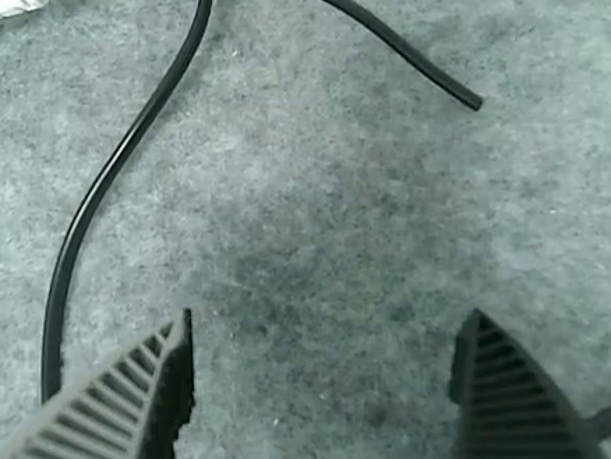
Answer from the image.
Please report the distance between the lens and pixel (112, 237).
Approx. 171mm
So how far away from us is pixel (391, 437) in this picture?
Approx. 154mm
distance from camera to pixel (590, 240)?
Approx. 162mm
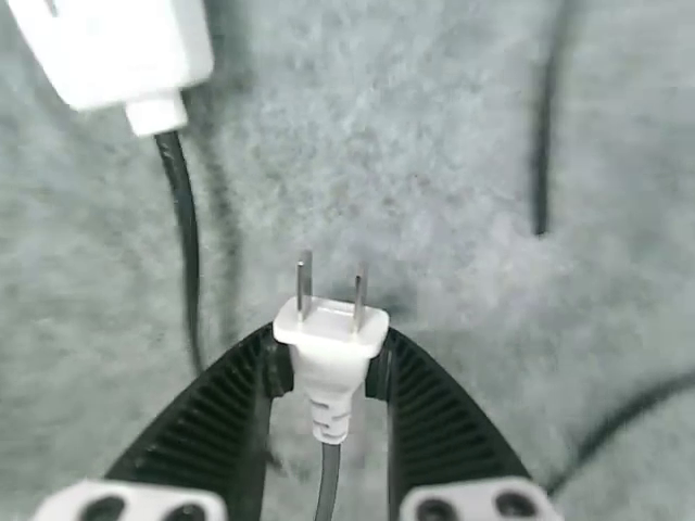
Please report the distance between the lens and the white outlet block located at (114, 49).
Approx. 91mm
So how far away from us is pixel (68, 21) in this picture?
Approx. 88mm
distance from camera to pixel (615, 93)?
Approx. 111mm
